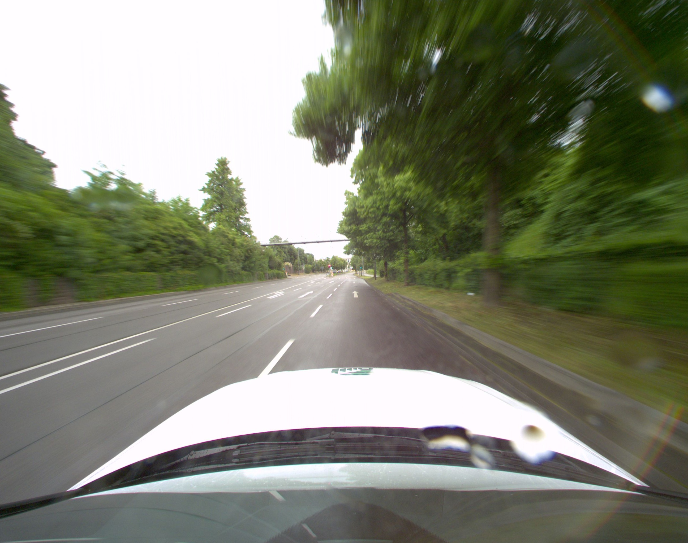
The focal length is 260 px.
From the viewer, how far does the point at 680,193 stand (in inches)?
329

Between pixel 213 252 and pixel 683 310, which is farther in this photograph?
pixel 213 252

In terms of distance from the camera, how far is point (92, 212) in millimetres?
14613

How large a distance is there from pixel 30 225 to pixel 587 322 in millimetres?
18331

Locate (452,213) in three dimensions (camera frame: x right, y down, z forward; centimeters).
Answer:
(804, -434, 1992)

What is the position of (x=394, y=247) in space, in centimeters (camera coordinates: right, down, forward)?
(419, -206, 2357)

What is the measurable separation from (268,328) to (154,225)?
17.7 m

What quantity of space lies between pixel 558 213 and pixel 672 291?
1159 cm

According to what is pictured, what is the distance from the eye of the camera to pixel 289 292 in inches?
757

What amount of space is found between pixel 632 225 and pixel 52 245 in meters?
23.4

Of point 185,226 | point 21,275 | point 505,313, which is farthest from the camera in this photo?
point 185,226

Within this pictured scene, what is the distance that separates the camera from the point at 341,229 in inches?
981

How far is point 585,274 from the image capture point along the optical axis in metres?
4.88

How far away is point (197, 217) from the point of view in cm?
2417

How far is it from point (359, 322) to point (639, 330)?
562cm

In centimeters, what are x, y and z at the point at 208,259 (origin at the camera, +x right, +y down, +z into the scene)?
(-1326, -95, 2435)

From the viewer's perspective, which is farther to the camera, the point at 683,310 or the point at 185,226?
the point at 185,226

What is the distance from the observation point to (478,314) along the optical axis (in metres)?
6.34

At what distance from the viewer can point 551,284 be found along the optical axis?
546 cm

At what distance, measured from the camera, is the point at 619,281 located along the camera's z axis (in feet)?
13.9

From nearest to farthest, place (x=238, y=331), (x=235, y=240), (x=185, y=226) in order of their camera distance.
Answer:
(x=238, y=331) → (x=185, y=226) → (x=235, y=240)

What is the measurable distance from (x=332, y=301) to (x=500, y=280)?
26.3 ft
